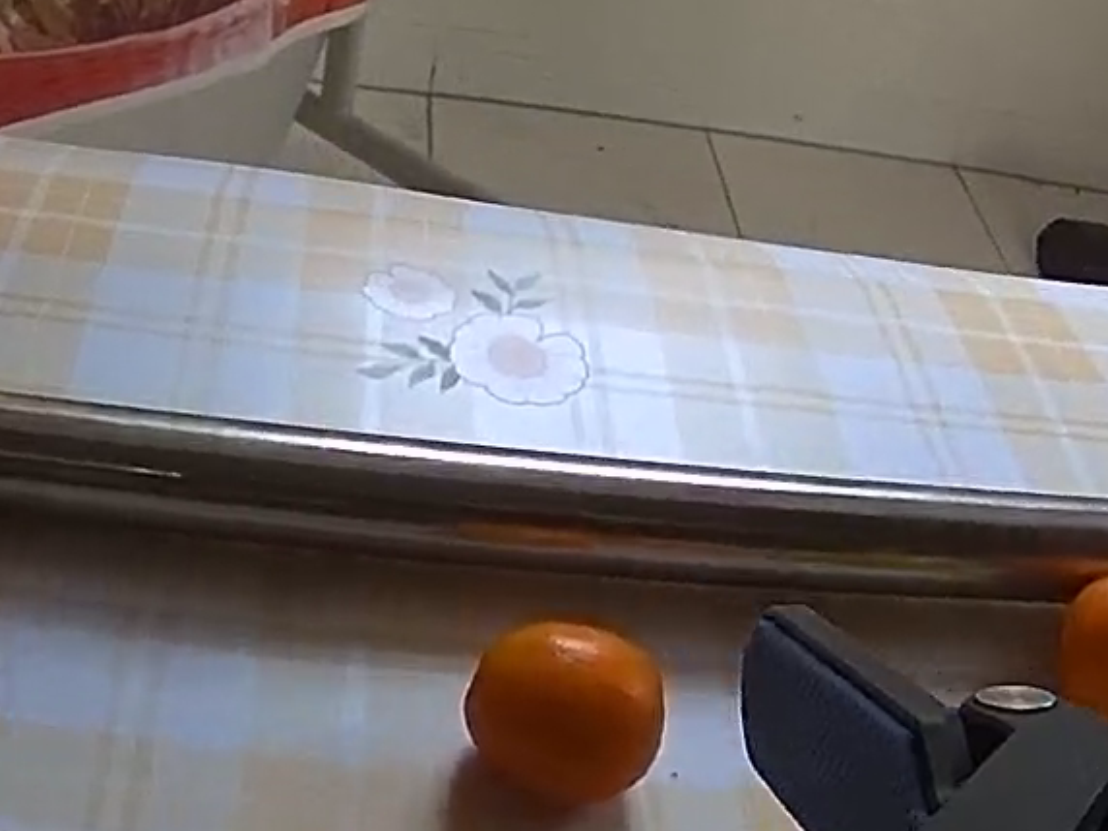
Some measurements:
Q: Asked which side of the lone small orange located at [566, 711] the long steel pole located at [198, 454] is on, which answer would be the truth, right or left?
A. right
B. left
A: B
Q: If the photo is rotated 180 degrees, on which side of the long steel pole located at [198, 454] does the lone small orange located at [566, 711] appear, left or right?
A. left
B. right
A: A
